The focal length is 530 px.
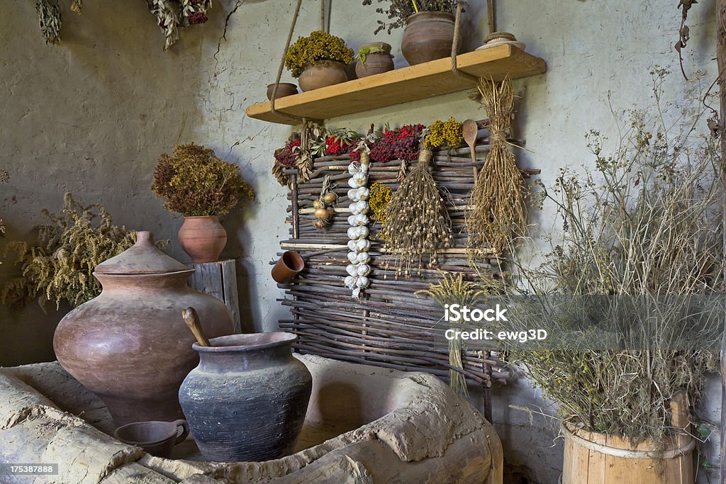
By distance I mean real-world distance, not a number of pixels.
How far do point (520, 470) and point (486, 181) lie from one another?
1373 millimetres

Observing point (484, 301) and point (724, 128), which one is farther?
point (484, 301)

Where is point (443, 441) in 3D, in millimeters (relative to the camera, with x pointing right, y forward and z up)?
(261, 1705, -646)

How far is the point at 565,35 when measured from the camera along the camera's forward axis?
232 centimetres

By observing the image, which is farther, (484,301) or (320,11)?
(320,11)

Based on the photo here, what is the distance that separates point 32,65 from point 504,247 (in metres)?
2.71

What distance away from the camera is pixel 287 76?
11.1ft

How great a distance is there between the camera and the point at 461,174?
246 cm

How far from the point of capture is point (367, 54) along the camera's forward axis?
2.61m

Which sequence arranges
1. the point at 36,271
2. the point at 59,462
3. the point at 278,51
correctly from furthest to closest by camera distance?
the point at 278,51, the point at 36,271, the point at 59,462

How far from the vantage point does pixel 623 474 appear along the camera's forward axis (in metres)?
1.74

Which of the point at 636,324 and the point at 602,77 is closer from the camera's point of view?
the point at 636,324

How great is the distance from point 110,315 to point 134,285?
0.15 metres

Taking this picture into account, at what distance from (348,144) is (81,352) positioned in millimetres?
1603

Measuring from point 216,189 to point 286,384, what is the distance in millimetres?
1732

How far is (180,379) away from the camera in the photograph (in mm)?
2080

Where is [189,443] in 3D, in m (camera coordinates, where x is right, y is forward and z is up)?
(-0.72, 2.19, -0.84)

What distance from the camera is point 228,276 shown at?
3.20m

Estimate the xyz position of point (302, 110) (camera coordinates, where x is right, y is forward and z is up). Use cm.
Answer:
(-34, 294, 74)

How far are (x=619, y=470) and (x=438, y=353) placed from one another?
3.20 ft

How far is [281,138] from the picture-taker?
11.1ft

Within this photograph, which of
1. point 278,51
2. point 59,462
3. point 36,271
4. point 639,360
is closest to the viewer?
point 59,462

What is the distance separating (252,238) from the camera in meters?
3.53
